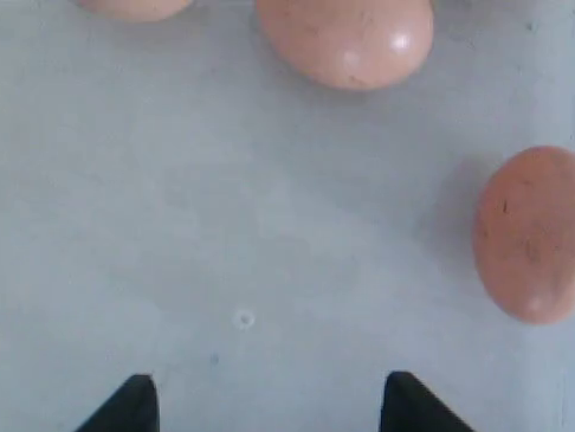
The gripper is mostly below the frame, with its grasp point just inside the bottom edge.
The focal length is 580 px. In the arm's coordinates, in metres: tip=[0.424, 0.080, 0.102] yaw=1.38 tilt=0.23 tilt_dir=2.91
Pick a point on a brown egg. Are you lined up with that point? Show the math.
Brown egg: pixel (542, 231)
Where the gripper would land: (265, 306)
Error right in the image ~ 0.086 m
Error up in the image ~ 0.035 m
Image right, in the arm's axes = (cos(yaw), sin(yaw)) = (cos(1.38), sin(1.38)) = (0.190, 0.982)
Image up, in the arm's axes = (-sin(yaw), cos(yaw)) = (-0.982, 0.190)
Move = error right * image right + error up * image up = 0.086 * (0.190, 0.982) + 0.035 * (-0.982, 0.190) = (-0.018, 0.091) m
New position = tip + move = (0.424, 0.080) + (-0.018, 0.091) = (0.406, 0.171) m
Distance to move = sqrt((-0.018)**2 + 0.091**2) = 0.093 m
Lined up (within 0.02 m)? 0.093 >= 0.02, so no
